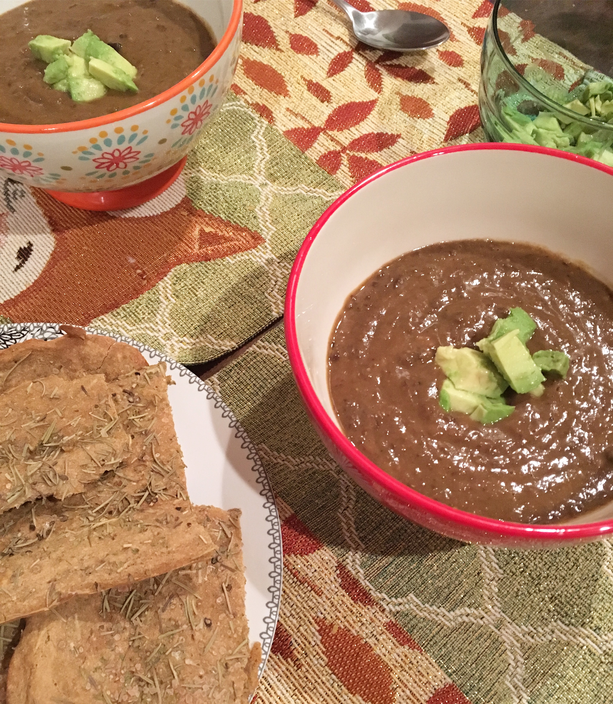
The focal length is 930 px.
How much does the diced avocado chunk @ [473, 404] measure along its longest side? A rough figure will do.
Around 3 cm long.
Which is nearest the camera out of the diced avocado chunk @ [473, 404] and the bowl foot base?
The diced avocado chunk is nearer.
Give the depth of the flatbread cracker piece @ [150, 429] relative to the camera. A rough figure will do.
About 39 cm from the camera.
